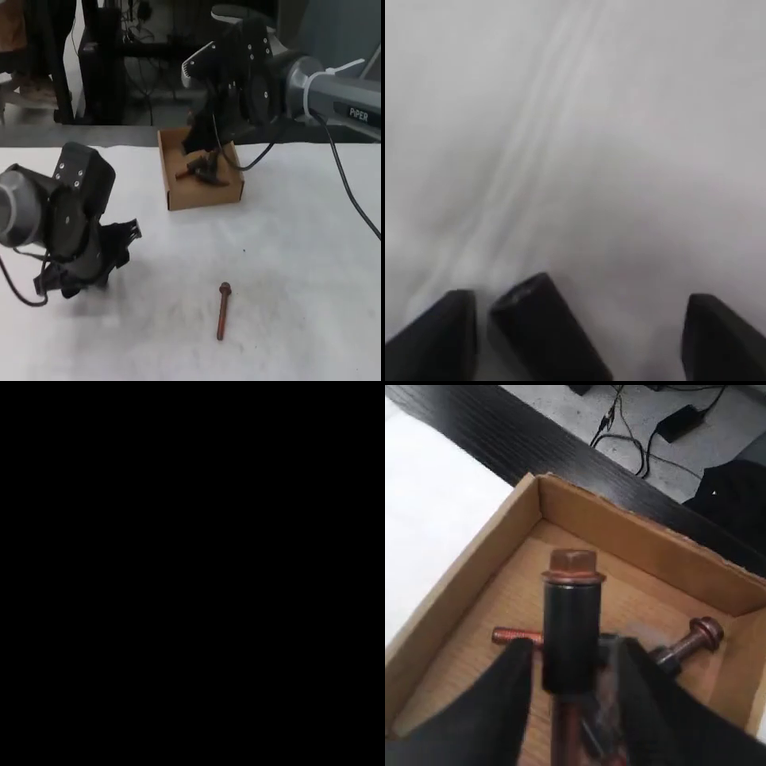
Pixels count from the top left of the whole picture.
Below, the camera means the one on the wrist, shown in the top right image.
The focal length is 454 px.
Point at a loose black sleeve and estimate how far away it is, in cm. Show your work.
Position in the image: (551, 343)
Edges: (522, 368), (582, 329)
Size in the image = √((582 - 522)² + (368 - 329)²) = 72 px
Actual size ≈ 1.8 cm
Distance from the camera = focal length × actual size / size in the image = 454 × 1.8 / 72 = 11.4 cm
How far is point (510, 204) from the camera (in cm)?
12.8
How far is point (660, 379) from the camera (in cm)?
13.3
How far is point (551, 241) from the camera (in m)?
0.129
